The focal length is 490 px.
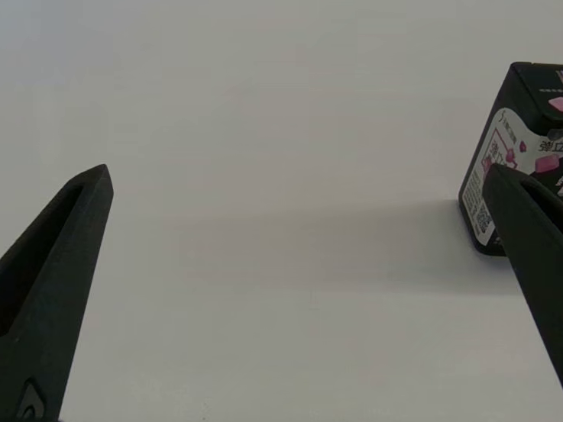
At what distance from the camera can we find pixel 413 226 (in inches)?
9.52

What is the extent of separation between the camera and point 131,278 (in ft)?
0.699

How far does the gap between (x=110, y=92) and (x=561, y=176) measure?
26.5 cm

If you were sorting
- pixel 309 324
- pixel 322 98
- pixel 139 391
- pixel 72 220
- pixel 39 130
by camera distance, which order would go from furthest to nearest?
pixel 322 98 → pixel 39 130 → pixel 309 324 → pixel 139 391 → pixel 72 220

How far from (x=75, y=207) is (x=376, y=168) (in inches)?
7.84

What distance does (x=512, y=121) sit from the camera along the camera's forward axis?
195mm

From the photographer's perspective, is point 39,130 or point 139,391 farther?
point 39,130

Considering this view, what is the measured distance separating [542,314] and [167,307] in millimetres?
146

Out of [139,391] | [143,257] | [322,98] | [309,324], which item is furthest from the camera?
[322,98]

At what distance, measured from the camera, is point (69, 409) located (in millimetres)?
171

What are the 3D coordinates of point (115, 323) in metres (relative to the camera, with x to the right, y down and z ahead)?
(-0.067, 0.045, 0.197)

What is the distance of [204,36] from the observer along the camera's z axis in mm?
385

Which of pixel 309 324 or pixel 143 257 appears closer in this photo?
pixel 309 324

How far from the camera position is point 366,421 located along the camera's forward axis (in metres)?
0.173

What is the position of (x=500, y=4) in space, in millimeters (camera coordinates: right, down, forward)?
(198, -188, 447)

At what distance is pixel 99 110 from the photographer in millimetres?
306

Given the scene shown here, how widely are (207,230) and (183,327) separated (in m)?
0.054

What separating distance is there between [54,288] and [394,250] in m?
0.173

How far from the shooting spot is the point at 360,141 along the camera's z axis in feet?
0.949

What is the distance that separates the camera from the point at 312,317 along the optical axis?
203 millimetres

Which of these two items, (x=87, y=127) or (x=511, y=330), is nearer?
(x=511, y=330)

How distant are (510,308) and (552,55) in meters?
0.259

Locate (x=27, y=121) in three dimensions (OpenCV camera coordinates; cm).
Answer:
(-15.6, -5.5, 29.6)
